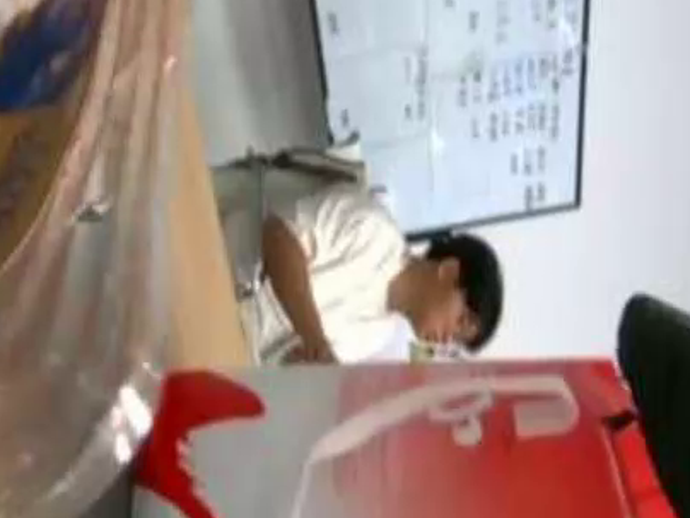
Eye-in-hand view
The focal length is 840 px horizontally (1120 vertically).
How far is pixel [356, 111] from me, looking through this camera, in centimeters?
327.1 centimeters.
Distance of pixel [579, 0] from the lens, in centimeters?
299.6 centimeters.
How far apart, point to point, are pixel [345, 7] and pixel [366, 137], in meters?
0.450 meters.
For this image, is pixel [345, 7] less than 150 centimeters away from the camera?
No.
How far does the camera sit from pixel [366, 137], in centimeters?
334.4 centimeters.
